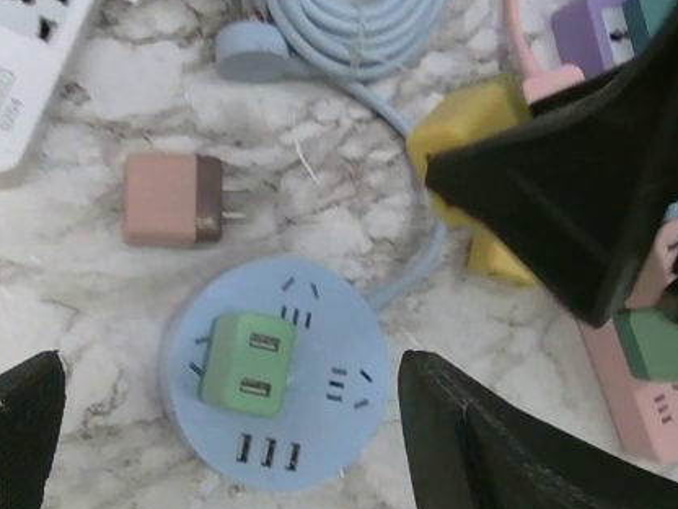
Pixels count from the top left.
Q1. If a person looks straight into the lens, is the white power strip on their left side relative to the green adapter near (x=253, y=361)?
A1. no

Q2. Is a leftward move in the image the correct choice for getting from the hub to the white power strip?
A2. yes

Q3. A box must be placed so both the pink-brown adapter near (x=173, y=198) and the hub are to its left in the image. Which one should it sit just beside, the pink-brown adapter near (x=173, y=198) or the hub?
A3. the hub

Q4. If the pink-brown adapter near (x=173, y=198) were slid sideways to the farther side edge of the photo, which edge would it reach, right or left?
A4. right

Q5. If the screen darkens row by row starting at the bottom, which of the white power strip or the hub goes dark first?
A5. the hub

